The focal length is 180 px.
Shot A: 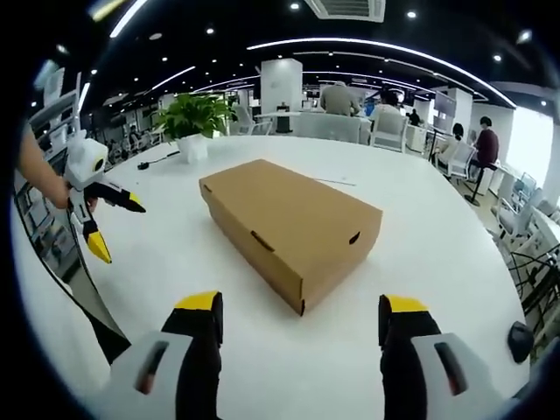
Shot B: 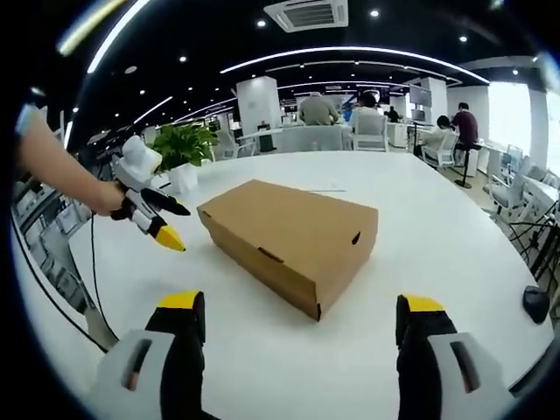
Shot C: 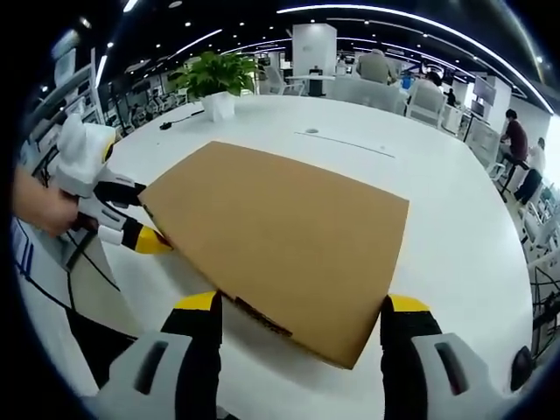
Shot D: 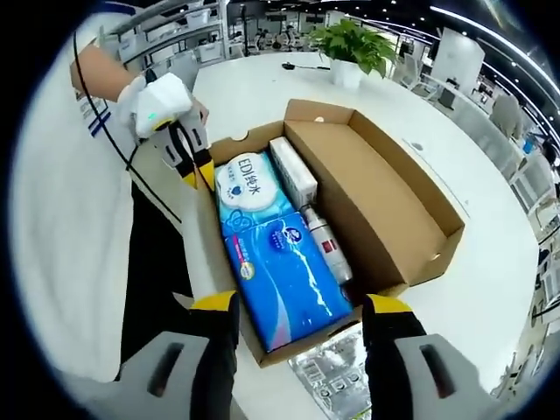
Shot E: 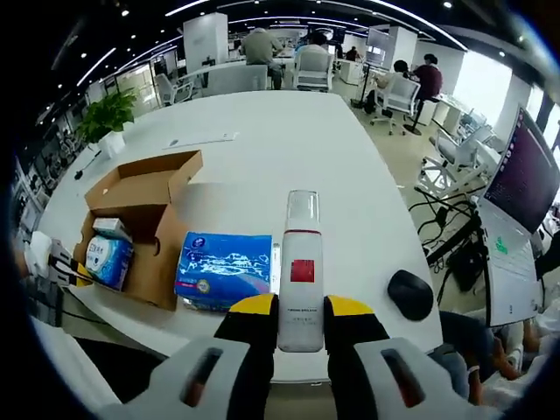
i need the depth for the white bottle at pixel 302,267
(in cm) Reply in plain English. Approximately 10 cm.
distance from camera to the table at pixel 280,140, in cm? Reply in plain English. The table at pixel 280,140 sits about 52 cm away.
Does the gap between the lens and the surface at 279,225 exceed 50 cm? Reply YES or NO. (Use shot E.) NO
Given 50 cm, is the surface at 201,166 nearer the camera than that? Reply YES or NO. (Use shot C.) YES
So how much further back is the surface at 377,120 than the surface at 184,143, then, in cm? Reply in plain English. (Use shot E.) Estimated 179 cm.
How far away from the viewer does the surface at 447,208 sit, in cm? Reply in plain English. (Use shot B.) 39 cm, roughly.
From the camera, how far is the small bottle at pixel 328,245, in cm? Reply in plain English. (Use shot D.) Somewhere near 23 cm.
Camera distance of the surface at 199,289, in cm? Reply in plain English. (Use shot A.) It's about 23 cm away.
